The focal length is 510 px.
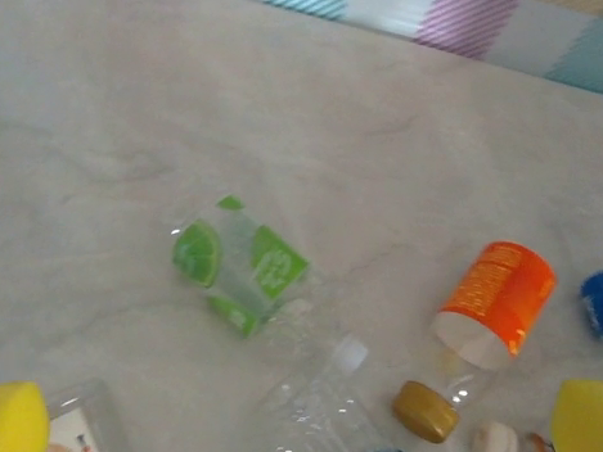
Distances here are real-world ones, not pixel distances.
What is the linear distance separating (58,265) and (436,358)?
0.914 ft

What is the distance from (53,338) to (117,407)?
6.1 cm

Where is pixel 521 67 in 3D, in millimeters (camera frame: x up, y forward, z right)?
(190, 600, 263)

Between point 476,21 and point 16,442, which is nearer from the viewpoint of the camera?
point 16,442

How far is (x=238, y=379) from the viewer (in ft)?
1.100

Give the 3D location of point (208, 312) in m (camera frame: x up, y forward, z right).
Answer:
(-0.060, 0.353, -0.065)

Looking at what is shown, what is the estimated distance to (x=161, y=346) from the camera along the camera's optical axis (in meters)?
0.334

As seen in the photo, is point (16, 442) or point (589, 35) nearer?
point (16, 442)

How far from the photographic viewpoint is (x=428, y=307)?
399 millimetres

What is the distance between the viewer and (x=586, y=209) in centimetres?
49.8

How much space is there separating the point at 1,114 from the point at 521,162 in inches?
18.66

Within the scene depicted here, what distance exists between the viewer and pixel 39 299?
0.329m

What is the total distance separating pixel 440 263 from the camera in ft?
1.388

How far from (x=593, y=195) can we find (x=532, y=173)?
0.224ft

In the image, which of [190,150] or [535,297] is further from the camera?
[190,150]

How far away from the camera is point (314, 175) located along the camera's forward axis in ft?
1.431

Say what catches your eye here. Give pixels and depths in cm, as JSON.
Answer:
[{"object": "green-labelled bottle", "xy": [239, 261], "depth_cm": 31.5}]

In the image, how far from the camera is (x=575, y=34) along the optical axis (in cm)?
56.0
